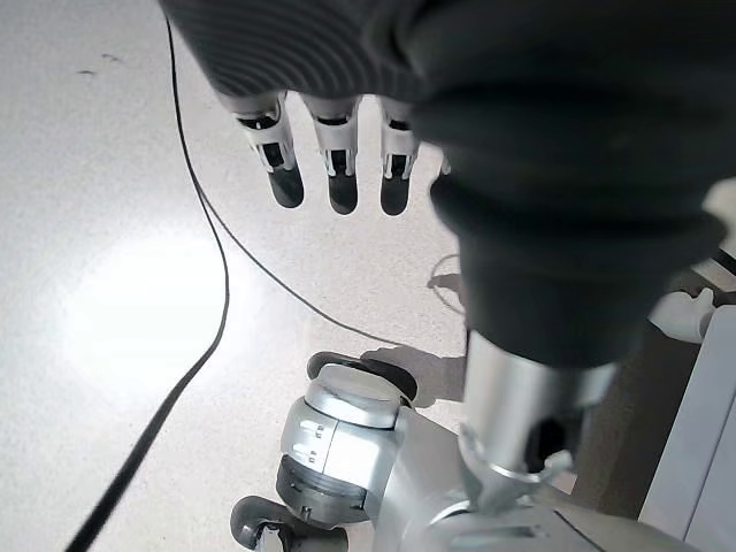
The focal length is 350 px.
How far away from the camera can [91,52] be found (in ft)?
2.152

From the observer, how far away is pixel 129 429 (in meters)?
0.581

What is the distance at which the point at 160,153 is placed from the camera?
647 mm

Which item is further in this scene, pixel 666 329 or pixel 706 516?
pixel 666 329

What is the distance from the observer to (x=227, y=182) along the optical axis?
2.158 ft

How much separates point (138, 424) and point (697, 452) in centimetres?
88.5

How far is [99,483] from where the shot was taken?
56.8 cm

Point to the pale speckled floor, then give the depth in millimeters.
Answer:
(139, 299), 608 millimeters

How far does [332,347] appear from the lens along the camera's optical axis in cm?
64.4

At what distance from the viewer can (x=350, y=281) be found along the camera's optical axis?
0.666 meters

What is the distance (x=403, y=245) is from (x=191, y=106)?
0.473 m

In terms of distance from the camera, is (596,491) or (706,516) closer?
(706,516)

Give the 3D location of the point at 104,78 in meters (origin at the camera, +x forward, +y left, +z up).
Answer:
(0.652, 0.472, 0.410)

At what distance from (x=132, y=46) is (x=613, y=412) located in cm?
115.6

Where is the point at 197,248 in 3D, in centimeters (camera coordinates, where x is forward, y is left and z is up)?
(63.1, 29.4, 9.7)

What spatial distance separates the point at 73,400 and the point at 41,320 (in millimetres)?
143

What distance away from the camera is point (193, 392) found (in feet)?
1.961
